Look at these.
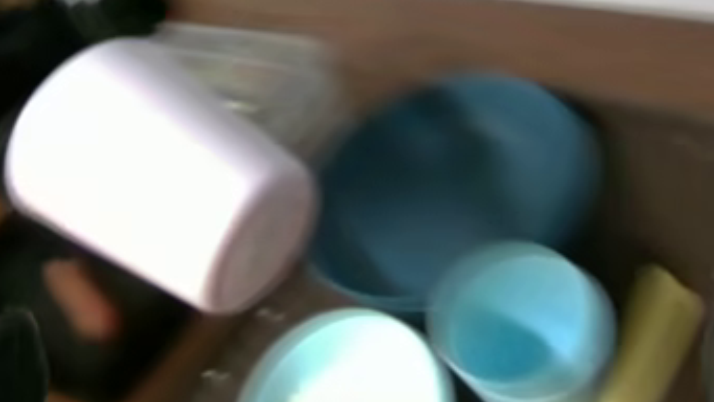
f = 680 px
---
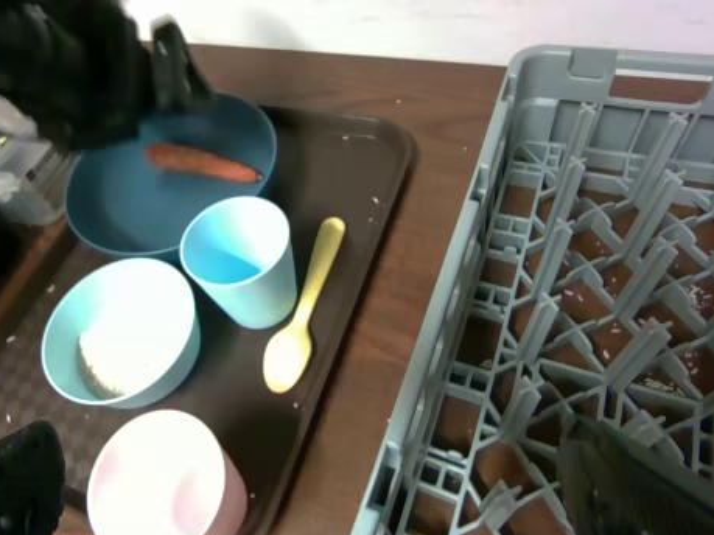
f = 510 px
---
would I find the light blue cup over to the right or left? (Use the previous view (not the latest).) right
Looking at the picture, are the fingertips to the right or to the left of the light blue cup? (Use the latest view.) right
